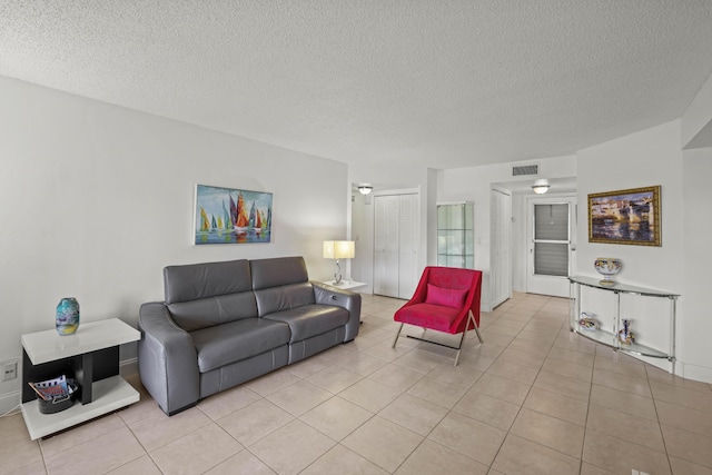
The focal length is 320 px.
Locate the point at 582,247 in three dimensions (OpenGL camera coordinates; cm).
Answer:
(298, -13, -424)

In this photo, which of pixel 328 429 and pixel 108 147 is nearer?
pixel 328 429

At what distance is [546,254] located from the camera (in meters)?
6.78

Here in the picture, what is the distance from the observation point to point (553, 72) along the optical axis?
2275mm

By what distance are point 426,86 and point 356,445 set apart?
102 inches

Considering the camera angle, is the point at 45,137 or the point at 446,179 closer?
the point at 45,137

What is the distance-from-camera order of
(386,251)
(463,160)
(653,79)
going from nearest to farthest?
1. (653,79)
2. (463,160)
3. (386,251)

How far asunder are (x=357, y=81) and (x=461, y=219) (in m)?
3.69

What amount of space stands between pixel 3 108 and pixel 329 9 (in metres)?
2.61

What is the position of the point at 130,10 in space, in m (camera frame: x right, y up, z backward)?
(-1.17, 1.18, -1.67)

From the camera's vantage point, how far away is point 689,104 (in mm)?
2791

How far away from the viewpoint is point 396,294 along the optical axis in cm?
633

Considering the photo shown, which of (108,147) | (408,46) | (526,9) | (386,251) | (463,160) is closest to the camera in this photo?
(526,9)

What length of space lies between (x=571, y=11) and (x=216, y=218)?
3.46m

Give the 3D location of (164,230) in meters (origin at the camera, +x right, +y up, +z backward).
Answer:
(-1.94, 0.07, -3.26)

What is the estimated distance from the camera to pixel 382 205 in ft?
21.1

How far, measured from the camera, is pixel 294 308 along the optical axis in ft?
12.5

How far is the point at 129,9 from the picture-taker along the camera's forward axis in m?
1.66

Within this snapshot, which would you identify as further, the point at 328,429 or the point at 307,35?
the point at 328,429

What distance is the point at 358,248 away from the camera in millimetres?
6820

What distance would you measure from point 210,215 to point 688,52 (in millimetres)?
4104

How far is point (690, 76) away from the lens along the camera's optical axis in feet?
7.57

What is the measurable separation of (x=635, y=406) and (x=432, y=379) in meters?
1.56
